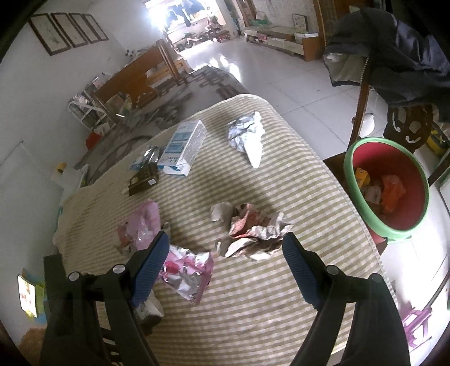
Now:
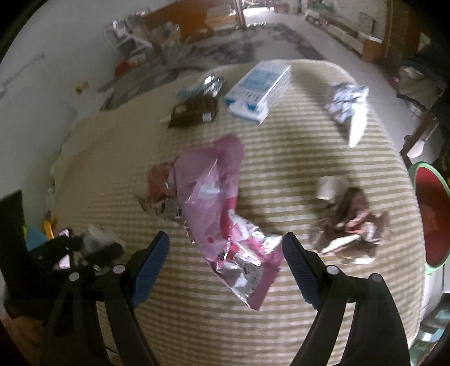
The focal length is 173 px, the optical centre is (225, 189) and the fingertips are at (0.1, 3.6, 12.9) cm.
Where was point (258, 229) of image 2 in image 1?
[188, 250]
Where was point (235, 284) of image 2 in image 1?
[179, 288]
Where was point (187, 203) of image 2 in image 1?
[138, 244]
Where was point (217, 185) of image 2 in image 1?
[150, 229]
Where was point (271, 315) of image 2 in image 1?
[217, 310]
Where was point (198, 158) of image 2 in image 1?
[136, 216]
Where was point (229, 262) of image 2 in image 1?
[173, 275]
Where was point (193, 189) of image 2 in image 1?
[137, 235]
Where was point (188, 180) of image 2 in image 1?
[135, 230]
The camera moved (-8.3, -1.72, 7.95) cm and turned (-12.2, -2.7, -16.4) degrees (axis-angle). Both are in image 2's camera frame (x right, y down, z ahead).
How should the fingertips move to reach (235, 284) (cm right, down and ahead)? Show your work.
Match in image 1: (179, 288)
Lens distortion: too large to triangulate
Depth by eye ≈ 12.8 cm
Right of the camera ≈ 0.9 cm
Down from the camera ≈ 7.9 cm
From the fingertips = (right, down, depth) - fingertips = (0.9, 7.9, 12.8) - (0.1, 3.6, 12.9) = (0.8, 4.3, -0.1) cm
Between the fingers? no
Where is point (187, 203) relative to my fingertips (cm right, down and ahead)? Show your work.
Match in image 1: (138, 244)
Lens distortion: too large to triangulate
Depth by eye ≈ 12.2 cm
Right of the camera = (x - centre x) × depth / focal length = (187 - 225) × 12.2 / 173 = -2.7 cm
Down from the camera = (y - centre y) × depth / focal length = (203 - 189) × 12.2 / 173 = 1.0 cm
From the fingertips = (right, down, depth) - fingertips = (-2.7, 1.0, 12.2) - (0.1, 3.6, 12.9) = (-2.8, -2.6, -0.7) cm
Between the fingers? no
